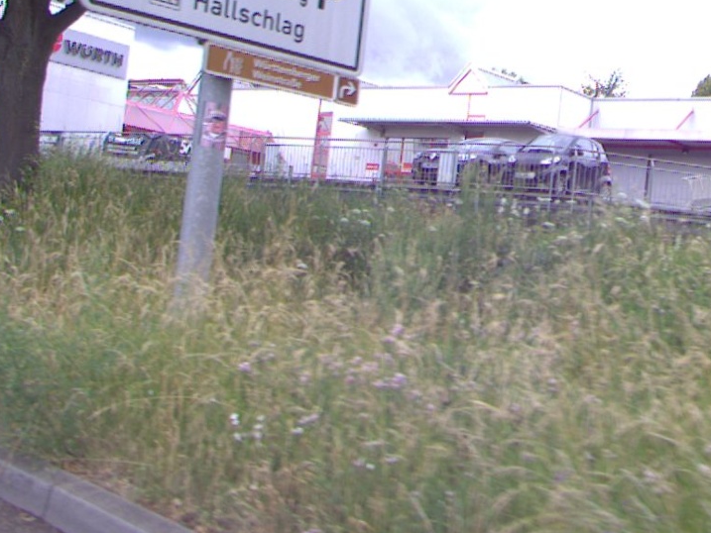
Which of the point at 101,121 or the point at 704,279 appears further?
the point at 101,121

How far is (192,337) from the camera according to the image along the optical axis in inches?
212

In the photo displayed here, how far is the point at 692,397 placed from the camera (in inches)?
204

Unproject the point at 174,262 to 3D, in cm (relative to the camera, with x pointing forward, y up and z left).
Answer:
(857, 5, 145)

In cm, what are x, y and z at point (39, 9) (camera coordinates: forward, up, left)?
(1097, 260, 322)

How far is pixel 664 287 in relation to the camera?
6741 mm

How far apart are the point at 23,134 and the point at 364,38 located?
5198 mm

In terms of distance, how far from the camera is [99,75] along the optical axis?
153ft

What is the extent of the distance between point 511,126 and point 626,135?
5.54m

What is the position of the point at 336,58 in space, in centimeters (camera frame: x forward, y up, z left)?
(716, 144, 12)

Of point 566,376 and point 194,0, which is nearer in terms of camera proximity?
point 566,376

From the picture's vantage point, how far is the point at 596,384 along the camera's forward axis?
6.11m

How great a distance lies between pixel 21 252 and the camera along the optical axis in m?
8.56

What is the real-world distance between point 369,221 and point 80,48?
39.1m

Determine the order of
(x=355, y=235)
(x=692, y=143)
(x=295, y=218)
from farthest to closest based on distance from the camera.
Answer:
(x=692, y=143), (x=295, y=218), (x=355, y=235)

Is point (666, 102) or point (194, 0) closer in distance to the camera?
point (194, 0)

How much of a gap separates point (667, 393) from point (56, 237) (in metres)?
6.38

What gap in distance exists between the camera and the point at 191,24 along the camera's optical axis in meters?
6.59

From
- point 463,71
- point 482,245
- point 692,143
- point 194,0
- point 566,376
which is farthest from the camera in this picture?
point 463,71

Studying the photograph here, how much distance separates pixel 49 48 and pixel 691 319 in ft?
25.3

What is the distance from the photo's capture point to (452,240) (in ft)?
26.2

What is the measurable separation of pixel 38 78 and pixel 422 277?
587 centimetres

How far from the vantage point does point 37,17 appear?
36.1 ft
